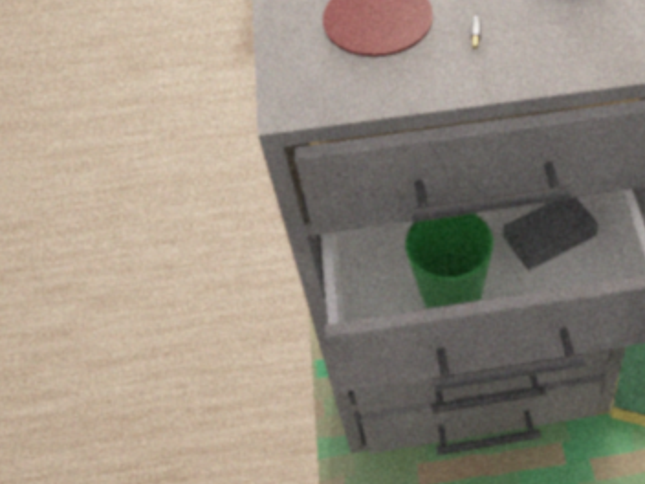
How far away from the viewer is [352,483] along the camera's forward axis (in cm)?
114.1

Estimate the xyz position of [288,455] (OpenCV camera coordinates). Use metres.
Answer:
(-0.065, 0.451, 2.025)

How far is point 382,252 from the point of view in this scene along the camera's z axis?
0.879 metres

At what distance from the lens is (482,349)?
2.514ft

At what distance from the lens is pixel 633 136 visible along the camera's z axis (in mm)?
685

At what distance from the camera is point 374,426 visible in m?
1.076

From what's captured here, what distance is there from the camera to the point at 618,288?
28.00 inches

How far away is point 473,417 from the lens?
1.084 metres

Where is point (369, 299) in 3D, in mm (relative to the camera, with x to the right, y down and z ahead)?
(44, 52, 852)

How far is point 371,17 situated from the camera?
0.725 meters

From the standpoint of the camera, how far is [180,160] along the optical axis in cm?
254.1
